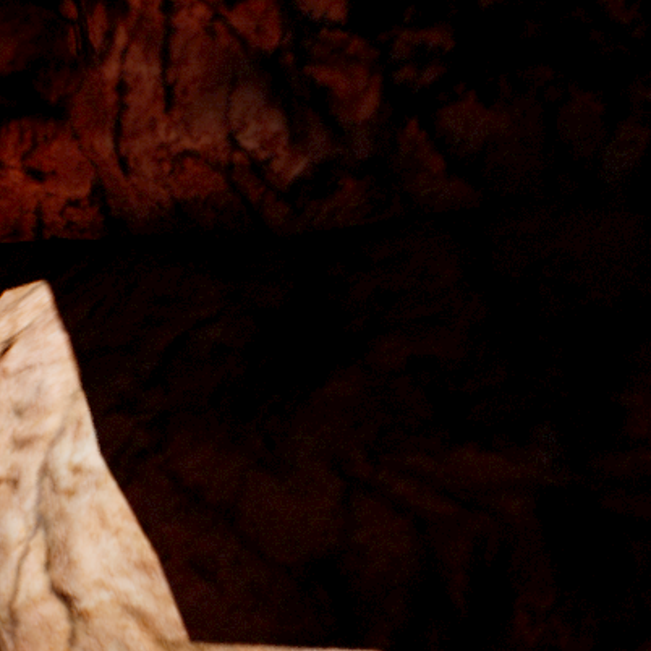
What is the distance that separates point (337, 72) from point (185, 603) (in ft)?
14.2

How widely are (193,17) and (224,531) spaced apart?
411 centimetres

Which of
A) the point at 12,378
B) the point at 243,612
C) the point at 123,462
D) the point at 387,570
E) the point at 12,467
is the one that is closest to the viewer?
the point at 387,570

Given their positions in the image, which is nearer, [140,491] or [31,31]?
[140,491]

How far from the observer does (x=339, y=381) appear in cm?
386

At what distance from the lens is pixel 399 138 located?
182 inches

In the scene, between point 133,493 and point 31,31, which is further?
point 31,31

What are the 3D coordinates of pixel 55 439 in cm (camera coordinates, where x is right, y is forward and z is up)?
(-233, 426, -99)

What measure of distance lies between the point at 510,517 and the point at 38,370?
4.17 meters

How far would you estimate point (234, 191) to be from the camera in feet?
16.9

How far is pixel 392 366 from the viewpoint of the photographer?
12.5ft

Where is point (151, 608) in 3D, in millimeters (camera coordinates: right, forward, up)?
(-1267, 3561, -2055)

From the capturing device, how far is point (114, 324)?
490 centimetres

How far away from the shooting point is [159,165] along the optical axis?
17.0ft

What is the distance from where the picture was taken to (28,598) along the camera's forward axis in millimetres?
3903

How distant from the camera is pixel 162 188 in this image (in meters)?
5.32

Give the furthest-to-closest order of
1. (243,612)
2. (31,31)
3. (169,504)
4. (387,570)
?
(31,31) > (169,504) > (243,612) > (387,570)

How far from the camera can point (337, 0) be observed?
438cm

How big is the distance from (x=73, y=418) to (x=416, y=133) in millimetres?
3828

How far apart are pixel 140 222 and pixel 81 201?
2.26 feet

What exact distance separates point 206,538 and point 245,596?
0.46 meters

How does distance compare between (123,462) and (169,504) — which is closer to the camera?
(169,504)

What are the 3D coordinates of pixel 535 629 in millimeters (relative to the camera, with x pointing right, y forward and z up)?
(1191, 2955, -1747)
